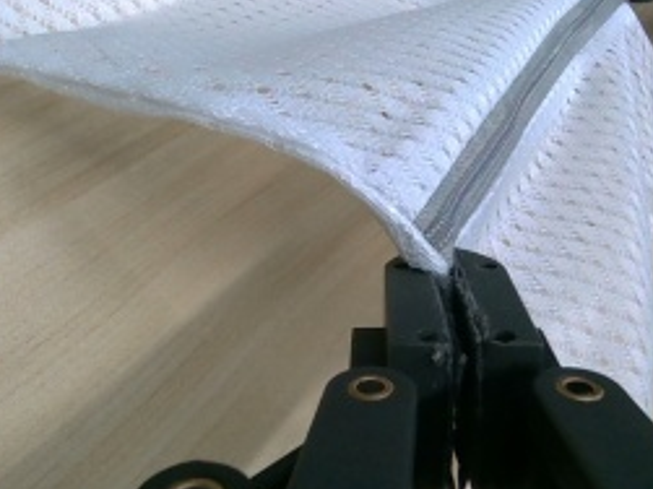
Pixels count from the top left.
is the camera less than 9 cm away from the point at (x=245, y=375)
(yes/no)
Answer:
no
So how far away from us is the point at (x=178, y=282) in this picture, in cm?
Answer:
About 14.0 cm from the camera.
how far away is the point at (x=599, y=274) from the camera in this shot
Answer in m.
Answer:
Depth: 0.171 m.
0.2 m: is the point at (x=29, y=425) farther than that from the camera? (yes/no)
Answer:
no
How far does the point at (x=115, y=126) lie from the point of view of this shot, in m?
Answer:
I'd estimate 0.153 m.
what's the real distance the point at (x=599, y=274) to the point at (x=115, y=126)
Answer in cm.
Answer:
I get 14.7 cm.
